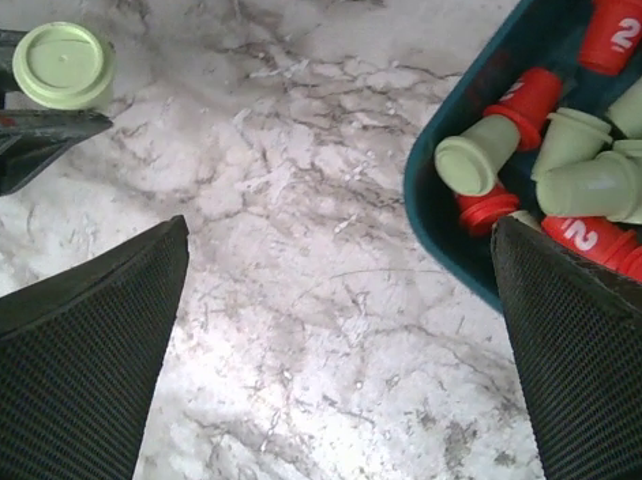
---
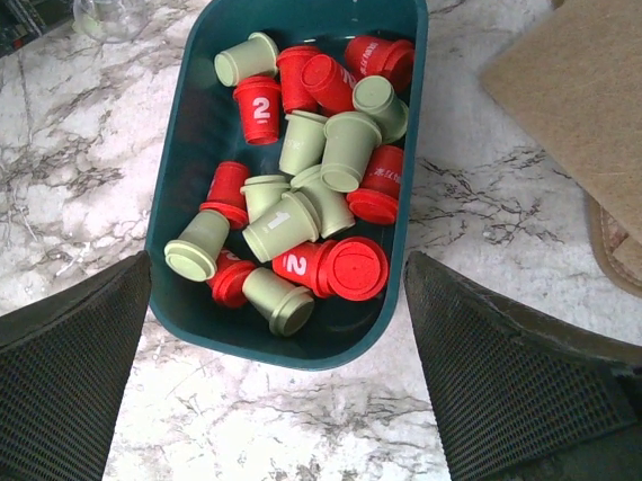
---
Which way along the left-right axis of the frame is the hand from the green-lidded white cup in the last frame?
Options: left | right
right
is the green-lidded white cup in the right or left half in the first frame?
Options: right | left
left
